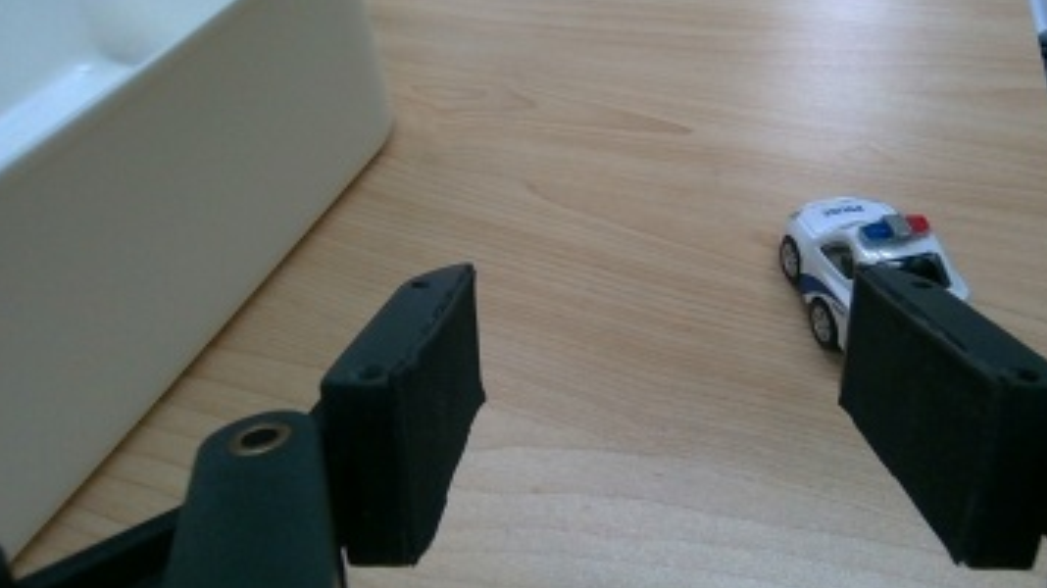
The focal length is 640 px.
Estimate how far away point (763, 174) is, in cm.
25.9
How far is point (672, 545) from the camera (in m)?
0.170
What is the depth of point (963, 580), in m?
0.163
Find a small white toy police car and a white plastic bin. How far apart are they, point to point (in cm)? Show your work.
Small white toy police car: pixel (848, 233), depth ≈ 19.3 cm
White plastic bin: pixel (189, 116), depth ≈ 16.9 cm
Gap in the image plane ≈ 18.7 cm
Depth gap = 19.3 − 16.9 = 2.4 cm
Distance = √(gap in the image plane² + depth gap²) = √(18.7² + 2.4²) = 18.9 cm
